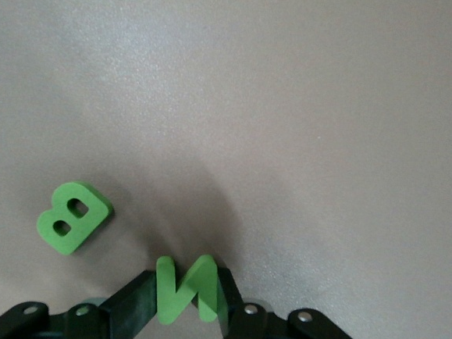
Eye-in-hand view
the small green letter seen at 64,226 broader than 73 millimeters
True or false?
False
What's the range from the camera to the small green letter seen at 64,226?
The small green letter seen at 64,226 sits about 144 millimeters away.
